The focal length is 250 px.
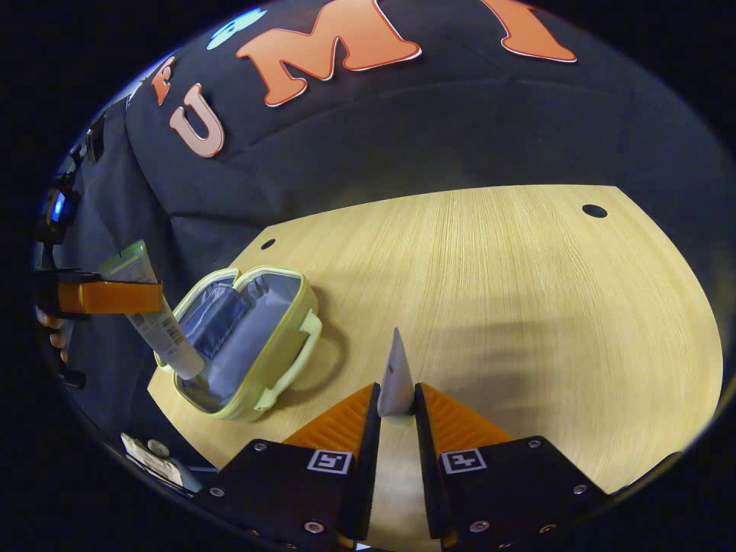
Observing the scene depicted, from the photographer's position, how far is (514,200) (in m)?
0.428

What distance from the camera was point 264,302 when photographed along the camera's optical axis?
1.500ft

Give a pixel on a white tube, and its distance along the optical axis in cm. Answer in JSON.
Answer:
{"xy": [397, 376], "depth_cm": 12.0}

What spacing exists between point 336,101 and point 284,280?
42.0 cm

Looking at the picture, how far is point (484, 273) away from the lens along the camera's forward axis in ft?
1.075

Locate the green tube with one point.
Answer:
(158,326)

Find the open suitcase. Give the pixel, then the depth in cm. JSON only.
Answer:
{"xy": [253, 345], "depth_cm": 38.0}

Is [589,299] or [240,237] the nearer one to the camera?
[589,299]

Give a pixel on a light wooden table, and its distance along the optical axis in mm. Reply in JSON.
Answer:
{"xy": [514, 307], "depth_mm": 267}

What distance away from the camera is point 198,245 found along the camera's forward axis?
2.489 feet

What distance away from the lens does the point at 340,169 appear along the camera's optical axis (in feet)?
1.782

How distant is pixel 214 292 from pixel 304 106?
559 mm

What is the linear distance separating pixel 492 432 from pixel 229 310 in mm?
475

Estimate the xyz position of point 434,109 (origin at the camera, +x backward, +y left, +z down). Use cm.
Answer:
(-35.5, -11.6, -36.6)

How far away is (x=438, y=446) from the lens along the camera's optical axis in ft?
0.244

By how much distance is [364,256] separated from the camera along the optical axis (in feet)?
1.539

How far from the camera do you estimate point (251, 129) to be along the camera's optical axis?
45.5cm

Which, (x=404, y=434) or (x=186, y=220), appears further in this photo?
(x=186, y=220)

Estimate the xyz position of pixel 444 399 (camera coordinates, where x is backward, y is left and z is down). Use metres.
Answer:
(-0.116, -0.041, 0.079)

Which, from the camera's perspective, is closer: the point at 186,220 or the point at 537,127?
the point at 537,127

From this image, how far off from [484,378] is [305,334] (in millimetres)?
242
